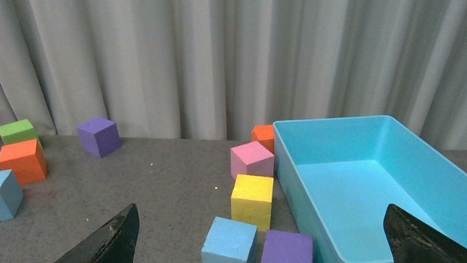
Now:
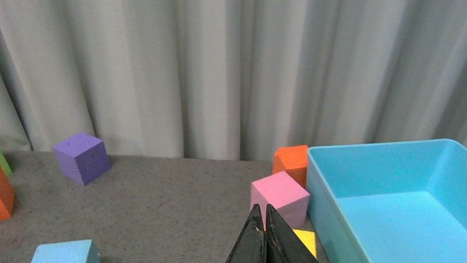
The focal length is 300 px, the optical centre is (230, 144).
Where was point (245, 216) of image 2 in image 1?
[227, 177]
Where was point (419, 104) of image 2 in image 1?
[370, 92]
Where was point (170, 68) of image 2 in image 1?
[169, 64]
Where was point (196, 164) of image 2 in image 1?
[190, 142]
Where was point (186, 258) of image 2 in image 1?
[180, 203]
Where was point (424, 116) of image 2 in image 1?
[374, 101]
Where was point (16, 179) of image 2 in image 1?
[47, 154]
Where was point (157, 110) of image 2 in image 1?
[158, 99]
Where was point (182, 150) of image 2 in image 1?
[179, 132]
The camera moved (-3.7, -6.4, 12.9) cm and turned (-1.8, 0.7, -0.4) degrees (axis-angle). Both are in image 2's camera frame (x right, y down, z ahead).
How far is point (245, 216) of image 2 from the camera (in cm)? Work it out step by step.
Same point in image 1: (227, 177)
Lens distortion: small
With the camera's turn undone = (227, 177) rotated by (1.8, -0.7, 0.4) degrees = (223, 167)
Parallax in y = 167 - 216 = -49 px
Pixels from centre = 167 - 144 = 23 px
Depth = (focal length × move down - pixels from centre × move ahead) / parallax = (300 × (-6.4) - 23 × 12.9) / (-49) = (-1920 - 296.7) / (-49) = -2216.7 / (-49) = 45.2 cm
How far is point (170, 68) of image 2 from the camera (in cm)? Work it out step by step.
Same point in image 1: (169, 64)
Lens distortion: small
With the camera's turn undone = (169, 64) rotated by (1.8, -0.7, 0.4) degrees = (165, 53)
Parallax in y = 53 - 68 = -15 px
Pixels from centre = 53 - 144 = -91 px
Depth = (focal length × move down - pixels from centre × move ahead) / parallax = (300 × (-6.4) - (-91) × 12.9) / (-15) = (-1920 - (-1173.9)) / (-15) = -746.1 / (-15) = 49.7 cm
